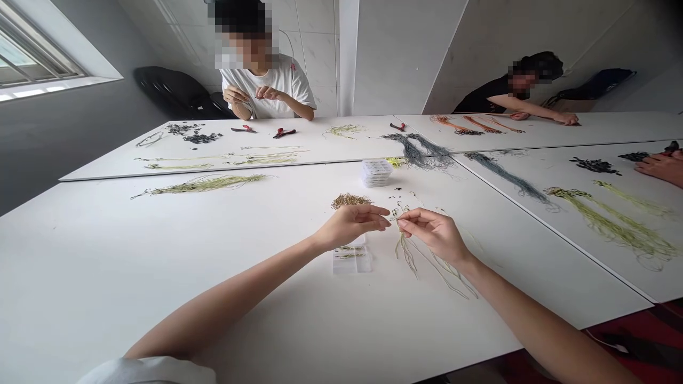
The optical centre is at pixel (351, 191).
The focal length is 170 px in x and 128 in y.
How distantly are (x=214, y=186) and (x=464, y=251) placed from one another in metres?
0.614

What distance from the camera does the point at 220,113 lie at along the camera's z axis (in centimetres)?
122.0

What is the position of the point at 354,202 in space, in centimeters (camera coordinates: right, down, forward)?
(0.7, 3.7, 43.9)

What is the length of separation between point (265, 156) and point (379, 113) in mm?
772

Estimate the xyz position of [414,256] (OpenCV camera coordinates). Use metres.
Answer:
(0.123, 0.169, 0.331)

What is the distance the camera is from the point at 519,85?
1.046 meters

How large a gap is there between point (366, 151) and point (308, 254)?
521 millimetres

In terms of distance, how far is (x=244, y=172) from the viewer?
51.0cm

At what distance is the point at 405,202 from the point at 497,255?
0.760 ft

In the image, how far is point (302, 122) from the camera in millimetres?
873

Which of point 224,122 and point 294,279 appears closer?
point 294,279

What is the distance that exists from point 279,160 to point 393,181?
0.381 metres

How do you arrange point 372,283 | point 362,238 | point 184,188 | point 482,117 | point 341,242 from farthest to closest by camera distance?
point 482,117 → point 184,188 → point 362,238 → point 372,283 → point 341,242

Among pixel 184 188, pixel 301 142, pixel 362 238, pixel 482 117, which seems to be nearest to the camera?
pixel 362 238

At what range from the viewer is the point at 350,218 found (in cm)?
26.2

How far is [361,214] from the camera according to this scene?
297 millimetres

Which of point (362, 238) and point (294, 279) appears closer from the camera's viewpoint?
point (294, 279)

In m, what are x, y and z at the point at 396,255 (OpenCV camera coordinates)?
(0.088, 0.167, 0.332)

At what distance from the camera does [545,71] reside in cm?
100.7

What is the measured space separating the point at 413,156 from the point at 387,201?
31.0 centimetres

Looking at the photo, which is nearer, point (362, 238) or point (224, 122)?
point (362, 238)

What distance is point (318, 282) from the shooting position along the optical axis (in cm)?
28.7

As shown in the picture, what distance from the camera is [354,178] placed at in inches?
19.70
